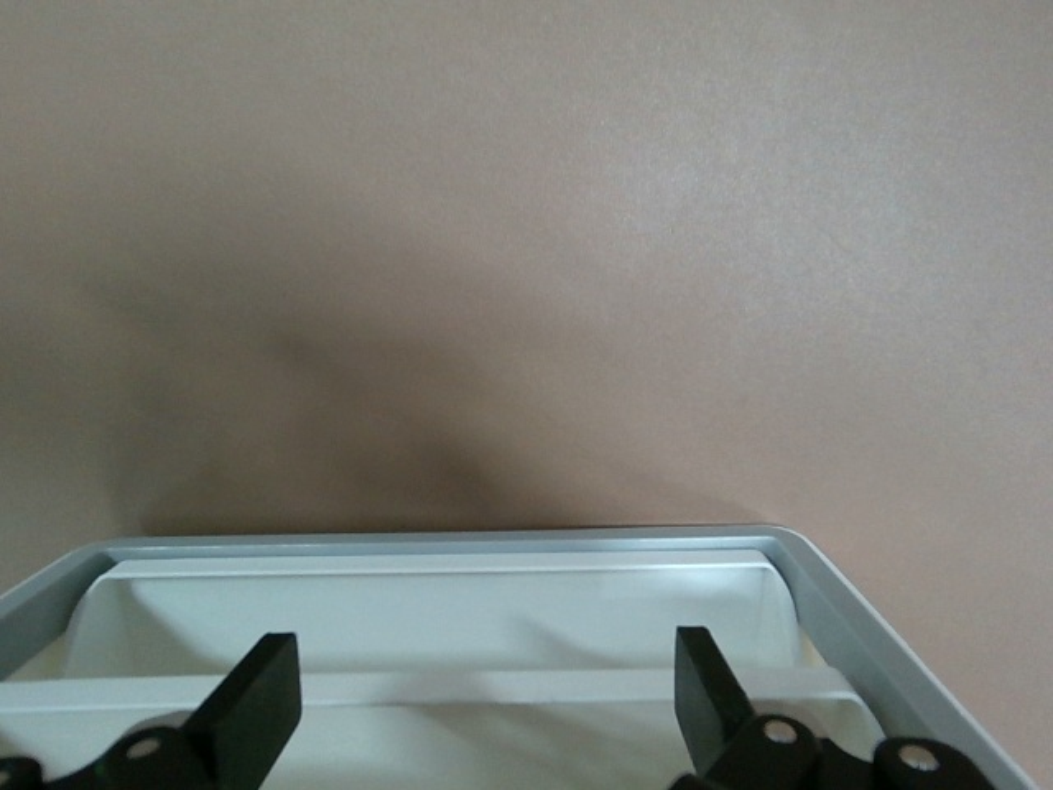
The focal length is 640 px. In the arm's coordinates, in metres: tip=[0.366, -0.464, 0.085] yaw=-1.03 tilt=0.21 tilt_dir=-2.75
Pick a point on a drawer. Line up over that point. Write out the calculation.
Drawer: at (445, 611)
Where the gripper would land: (512, 493)
Error right in the picture ≈ -0.025 m
Error up in the picture ≈ -0.035 m
Picture right, in the arm's axes = (cos(yaw), sin(yaw)) = (cos(-1.03), sin(-1.03)) = (0.515, -0.857)
Picture up, in the arm's axes = (-sin(yaw), cos(yaw)) = (0.857, 0.515)
Move = error right * picture right + error up * picture up = -0.025 * (0.515, -0.857) + (-0.035) * (0.857, 0.515) = (-0.043, 0.003) m
New position = tip + move = (0.366, -0.464) + (-0.043, 0.003) = (0.323, -0.461) m
Length of the move = sqrt((-0.043)^2 + 0.003^2) = 0.043 m
Lined up already (within 0.02 m)? 0.043 >= 0.02, so no
